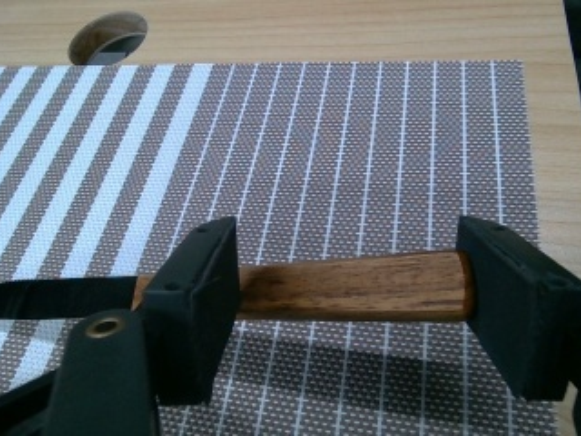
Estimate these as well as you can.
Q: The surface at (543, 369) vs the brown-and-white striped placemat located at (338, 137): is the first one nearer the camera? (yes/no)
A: yes
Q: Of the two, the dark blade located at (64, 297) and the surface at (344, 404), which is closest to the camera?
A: the surface at (344, 404)
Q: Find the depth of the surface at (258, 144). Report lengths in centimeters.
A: 18.2 cm
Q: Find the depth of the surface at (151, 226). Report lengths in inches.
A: 6.8 in
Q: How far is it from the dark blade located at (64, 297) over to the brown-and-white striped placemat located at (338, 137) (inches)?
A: 5.1 in
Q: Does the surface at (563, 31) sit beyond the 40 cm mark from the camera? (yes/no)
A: no
